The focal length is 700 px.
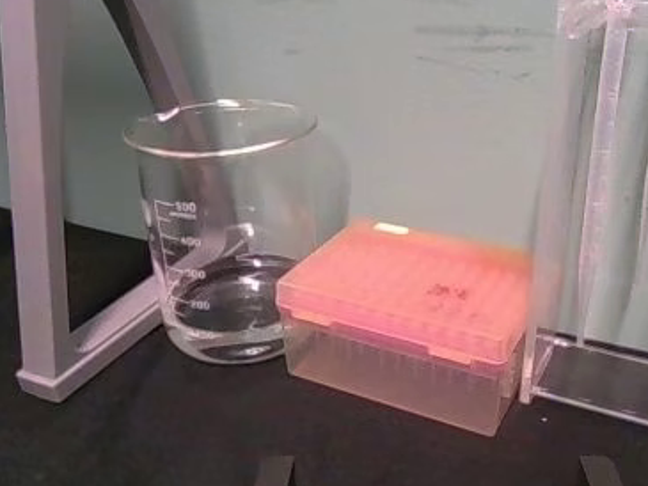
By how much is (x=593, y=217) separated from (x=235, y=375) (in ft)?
0.650

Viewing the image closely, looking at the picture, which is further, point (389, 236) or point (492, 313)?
point (389, 236)

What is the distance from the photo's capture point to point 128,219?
20.31 inches

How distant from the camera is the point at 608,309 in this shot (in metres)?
0.357

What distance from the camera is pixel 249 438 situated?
1.049 feet

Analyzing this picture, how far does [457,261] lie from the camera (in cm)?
35.2

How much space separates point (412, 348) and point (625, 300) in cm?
12.5

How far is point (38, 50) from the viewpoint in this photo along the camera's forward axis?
31.1 centimetres

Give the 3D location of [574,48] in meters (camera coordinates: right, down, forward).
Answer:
(0.112, -0.087, 0.304)

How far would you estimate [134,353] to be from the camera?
38.7 cm

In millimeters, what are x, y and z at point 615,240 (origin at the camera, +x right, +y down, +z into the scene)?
(147, -1, 339)

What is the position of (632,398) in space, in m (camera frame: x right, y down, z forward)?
(0.149, 0.075, 0.322)

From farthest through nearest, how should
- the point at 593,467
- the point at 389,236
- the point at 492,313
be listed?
the point at 389,236
the point at 492,313
the point at 593,467

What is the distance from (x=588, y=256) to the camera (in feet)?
1.134

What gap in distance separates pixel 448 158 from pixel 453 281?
0.073 metres

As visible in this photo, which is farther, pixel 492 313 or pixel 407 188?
pixel 407 188

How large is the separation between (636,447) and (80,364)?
0.879ft

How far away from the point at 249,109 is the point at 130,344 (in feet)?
0.468

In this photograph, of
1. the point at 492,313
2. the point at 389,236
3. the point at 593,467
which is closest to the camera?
the point at 593,467

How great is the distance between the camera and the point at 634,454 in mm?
290

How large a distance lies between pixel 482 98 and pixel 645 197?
94 millimetres

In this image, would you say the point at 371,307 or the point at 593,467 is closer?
the point at 593,467

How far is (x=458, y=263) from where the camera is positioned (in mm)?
350
